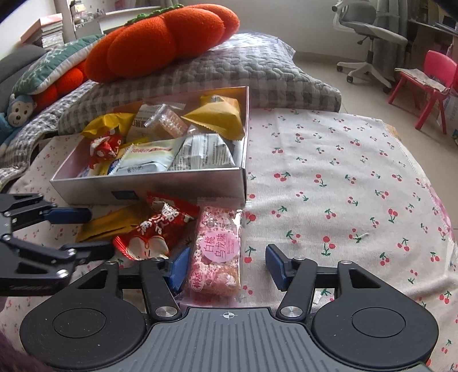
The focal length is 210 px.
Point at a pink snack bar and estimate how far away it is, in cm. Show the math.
Position in the image: (218, 249)
Opposite edges: (194, 249), (240, 253)
Size in pixels = sqrt((240 - 194)**2 + (253 - 249)**2) = 46 px
Physical size ~ 2.8 cm
Depth = focal length * physical size / size in pixels = 210 * 2.8 / 46 = 12.8 cm
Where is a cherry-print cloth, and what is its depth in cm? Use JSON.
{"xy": [343, 186], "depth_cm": 20.7}
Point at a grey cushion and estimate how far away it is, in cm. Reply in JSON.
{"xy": [243, 74], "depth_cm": 32.4}
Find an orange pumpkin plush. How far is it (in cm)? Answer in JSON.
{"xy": [160, 37], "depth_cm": 28.1}
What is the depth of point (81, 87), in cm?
54.5
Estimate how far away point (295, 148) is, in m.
0.26
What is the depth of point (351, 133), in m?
0.27
